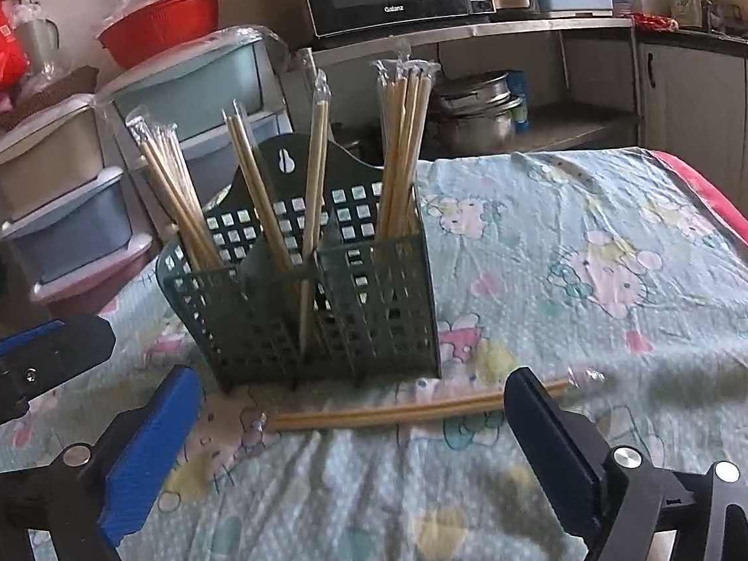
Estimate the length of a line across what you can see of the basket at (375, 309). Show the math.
Real size ≈ 17.5 cm
Edge pixels: (284, 134), (302, 379)
Apparent size = sqrt((302 - 284)^2 + (379 - 134)^2) = 246 px
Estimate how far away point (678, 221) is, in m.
0.330
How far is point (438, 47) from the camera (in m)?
1.167
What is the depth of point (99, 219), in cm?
72.3
